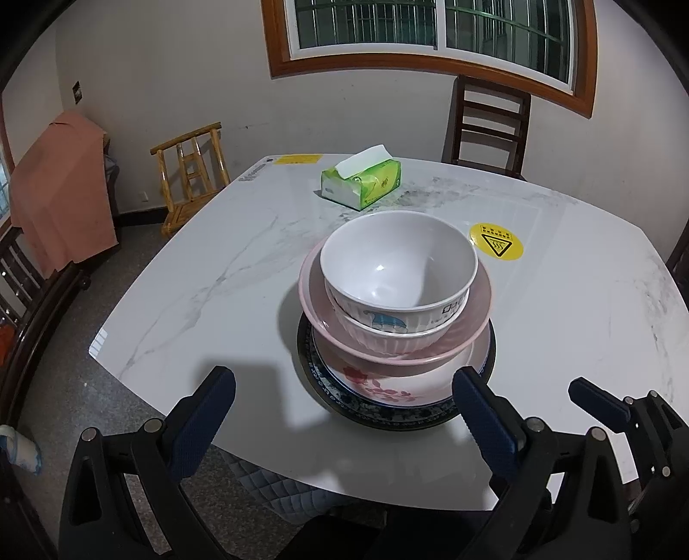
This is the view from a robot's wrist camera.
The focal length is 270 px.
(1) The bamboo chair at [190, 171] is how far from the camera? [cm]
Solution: ~120.2 cm
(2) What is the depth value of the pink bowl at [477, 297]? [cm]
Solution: ~19.0 cm
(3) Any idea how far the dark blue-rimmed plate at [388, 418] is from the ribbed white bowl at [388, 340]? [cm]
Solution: ~7.7 cm
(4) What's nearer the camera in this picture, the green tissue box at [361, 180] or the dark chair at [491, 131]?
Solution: the green tissue box
